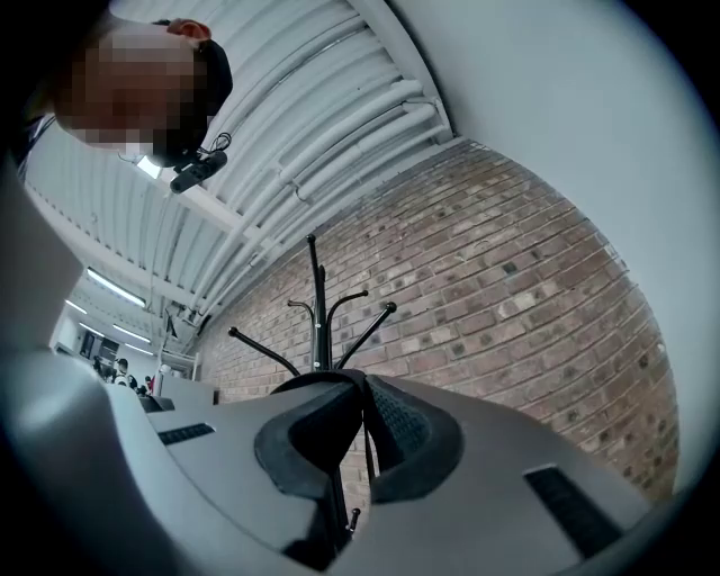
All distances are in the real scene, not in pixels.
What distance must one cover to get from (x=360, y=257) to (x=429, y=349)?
53.5 centimetres

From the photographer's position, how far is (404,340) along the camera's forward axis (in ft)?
1.774

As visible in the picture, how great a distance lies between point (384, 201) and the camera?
94.3 centimetres

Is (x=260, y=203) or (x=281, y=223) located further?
(x=281, y=223)

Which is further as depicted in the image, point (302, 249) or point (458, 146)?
point (302, 249)

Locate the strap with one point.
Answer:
(358, 387)

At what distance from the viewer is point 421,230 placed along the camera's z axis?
699 mm

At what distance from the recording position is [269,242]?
126.8 cm

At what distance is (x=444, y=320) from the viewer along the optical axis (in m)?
0.496

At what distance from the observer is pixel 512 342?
36.2 cm

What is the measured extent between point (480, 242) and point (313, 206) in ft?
3.488

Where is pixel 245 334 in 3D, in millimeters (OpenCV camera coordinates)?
(-965, 379, 1216)

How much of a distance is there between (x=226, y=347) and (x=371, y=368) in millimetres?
1659

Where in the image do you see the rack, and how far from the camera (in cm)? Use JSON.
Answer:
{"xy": [318, 311], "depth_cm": 41.6}

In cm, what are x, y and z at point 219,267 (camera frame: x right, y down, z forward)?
(-139.8, -21.2, 136.9)

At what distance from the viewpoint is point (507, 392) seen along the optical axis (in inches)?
12.48

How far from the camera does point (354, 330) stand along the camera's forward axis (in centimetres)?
66.6

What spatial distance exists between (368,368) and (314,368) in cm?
27.9

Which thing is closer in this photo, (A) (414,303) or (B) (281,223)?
(A) (414,303)
